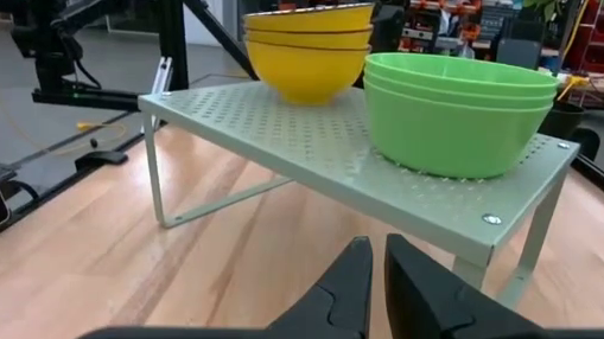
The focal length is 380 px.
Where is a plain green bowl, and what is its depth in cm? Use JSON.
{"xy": [451, 140], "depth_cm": 21.3}
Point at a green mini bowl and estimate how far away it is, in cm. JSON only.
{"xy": [513, 103], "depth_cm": 19.5}
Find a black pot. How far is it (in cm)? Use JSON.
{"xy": [563, 121], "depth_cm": 60.2}
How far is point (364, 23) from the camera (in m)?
0.325
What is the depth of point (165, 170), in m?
0.516
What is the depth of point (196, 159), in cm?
55.7
